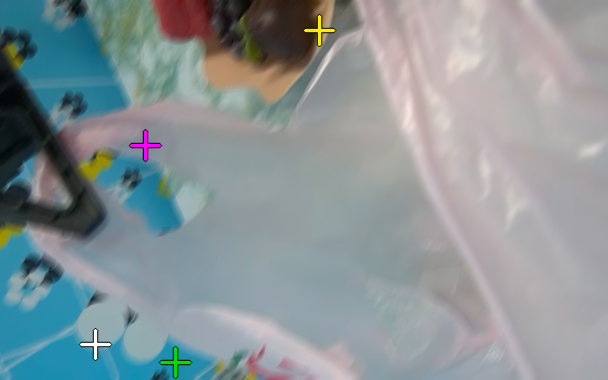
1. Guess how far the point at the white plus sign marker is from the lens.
72.7 centimetres.
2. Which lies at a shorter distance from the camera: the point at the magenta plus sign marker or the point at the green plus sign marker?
The point at the magenta plus sign marker.
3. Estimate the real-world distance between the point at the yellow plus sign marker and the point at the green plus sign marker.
67.2 centimetres.
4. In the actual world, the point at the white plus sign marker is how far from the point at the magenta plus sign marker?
61.8 centimetres.
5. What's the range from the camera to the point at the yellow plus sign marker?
37.3 centimetres.
